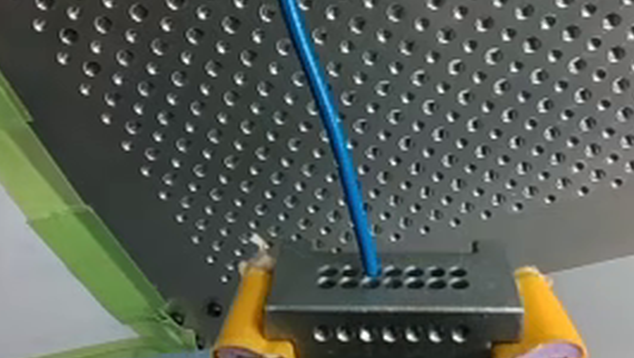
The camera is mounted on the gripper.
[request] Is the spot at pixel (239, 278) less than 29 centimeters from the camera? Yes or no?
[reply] No
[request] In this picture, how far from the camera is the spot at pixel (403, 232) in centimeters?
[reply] Around 45.4 centimeters
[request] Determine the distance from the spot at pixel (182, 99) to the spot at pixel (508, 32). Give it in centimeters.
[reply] Around 17.7 centimeters
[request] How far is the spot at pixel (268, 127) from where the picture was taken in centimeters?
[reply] Around 40.6 centimeters
